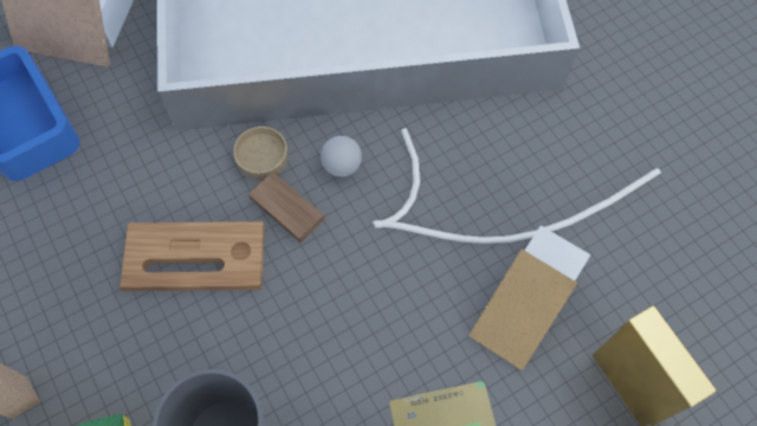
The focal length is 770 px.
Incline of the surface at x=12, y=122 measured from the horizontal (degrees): 0°
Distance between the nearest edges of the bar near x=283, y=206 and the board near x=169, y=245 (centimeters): 1.1cm
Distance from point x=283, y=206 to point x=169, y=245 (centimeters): 11.2cm
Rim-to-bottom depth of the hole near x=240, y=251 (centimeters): 0.8cm
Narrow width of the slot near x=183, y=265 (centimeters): 1.4cm
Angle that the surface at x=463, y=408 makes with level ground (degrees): 0°
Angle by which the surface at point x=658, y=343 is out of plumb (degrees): 90°
